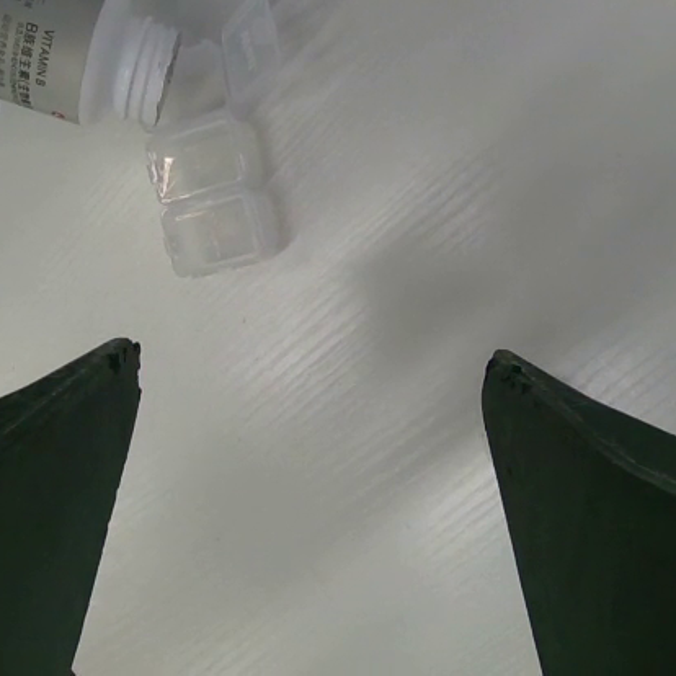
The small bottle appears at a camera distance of one hundred ninety-four millimetres.
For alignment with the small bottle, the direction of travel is left.
